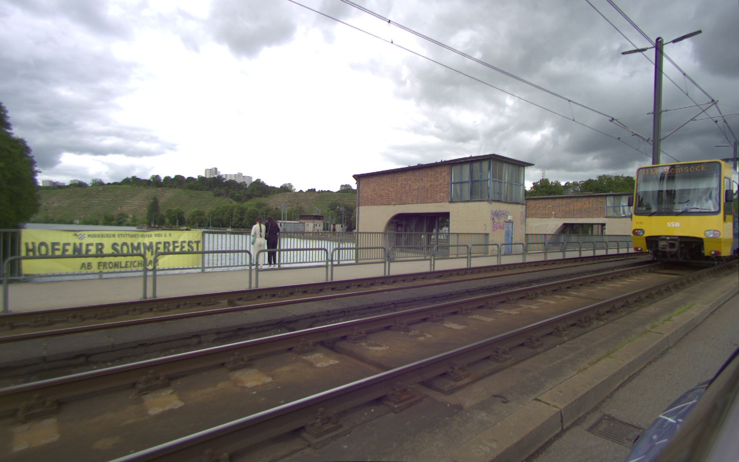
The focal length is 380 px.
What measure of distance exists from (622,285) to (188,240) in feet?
37.4

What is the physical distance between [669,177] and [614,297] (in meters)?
8.33

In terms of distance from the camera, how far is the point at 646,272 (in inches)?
481

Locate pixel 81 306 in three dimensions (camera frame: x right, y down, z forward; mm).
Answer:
(-5091, 1374, 6855)

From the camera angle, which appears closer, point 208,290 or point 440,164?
point 208,290

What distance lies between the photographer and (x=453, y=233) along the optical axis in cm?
2305

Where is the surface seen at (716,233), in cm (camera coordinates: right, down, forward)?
(1106, 20, 1201)

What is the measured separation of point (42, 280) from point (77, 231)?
1306 mm

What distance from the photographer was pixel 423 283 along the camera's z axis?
8231 mm

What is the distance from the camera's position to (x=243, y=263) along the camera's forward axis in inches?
478

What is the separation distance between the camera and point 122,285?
8804 mm

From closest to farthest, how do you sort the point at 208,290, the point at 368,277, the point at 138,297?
the point at 138,297 → the point at 208,290 → the point at 368,277

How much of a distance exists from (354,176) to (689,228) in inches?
863

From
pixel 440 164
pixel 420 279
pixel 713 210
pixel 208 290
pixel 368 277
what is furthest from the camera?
pixel 440 164

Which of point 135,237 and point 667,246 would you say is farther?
point 667,246

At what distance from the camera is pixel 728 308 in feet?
23.7

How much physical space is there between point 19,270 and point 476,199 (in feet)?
64.5

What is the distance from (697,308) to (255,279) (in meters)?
9.32

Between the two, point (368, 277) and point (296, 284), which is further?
point (368, 277)

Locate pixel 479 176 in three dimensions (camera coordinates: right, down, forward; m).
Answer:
(6.60, -2.79, 22.04)

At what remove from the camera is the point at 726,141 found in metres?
35.4

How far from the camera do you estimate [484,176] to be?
21741 millimetres

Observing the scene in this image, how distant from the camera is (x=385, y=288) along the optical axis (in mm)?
8776
